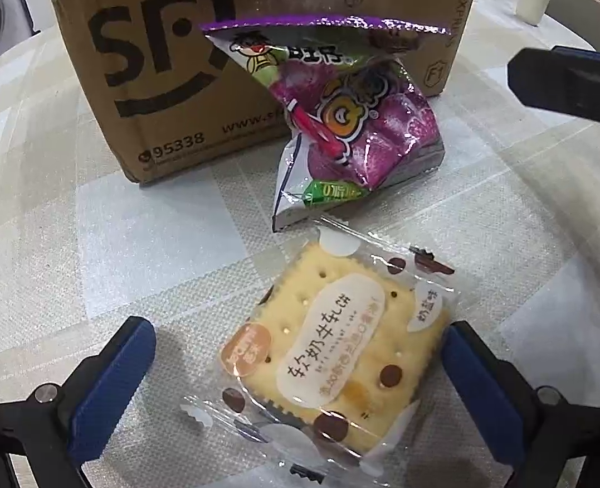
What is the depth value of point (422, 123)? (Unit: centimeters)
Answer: 14.9cm
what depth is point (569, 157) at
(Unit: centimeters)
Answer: 18.6cm
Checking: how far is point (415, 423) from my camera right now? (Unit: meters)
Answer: 0.112m
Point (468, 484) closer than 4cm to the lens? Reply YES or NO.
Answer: NO
